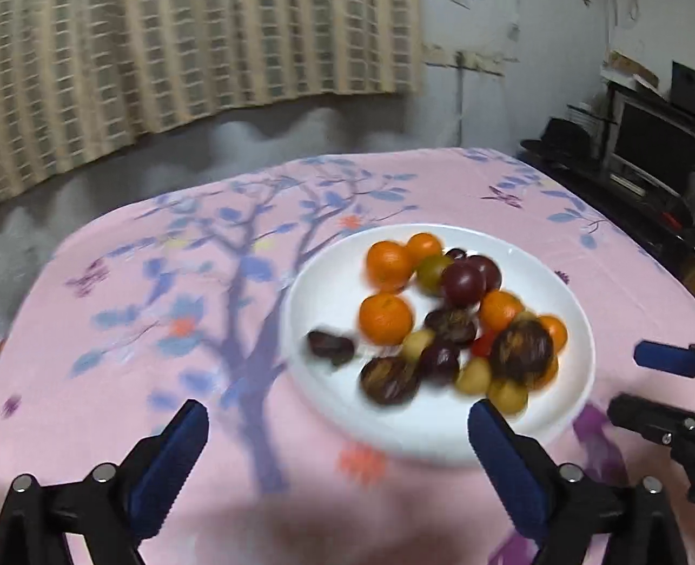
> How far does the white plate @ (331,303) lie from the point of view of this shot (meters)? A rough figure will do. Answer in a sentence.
The distance from the camera to the white plate @ (331,303) is 0.28 m.
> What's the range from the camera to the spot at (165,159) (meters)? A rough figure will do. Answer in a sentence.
The spot at (165,159) lies at roughly 0.82 m from the camera.
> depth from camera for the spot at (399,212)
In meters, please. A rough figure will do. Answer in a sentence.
In camera coordinates, the spot at (399,212) has a depth of 0.42 m.
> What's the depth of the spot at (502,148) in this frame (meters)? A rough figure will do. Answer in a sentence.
The depth of the spot at (502,148) is 1.13 m.
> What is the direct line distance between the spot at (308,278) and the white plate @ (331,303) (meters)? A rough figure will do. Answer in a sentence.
A straight line from the spot at (308,278) to the white plate @ (331,303) would be 0.03 m long.
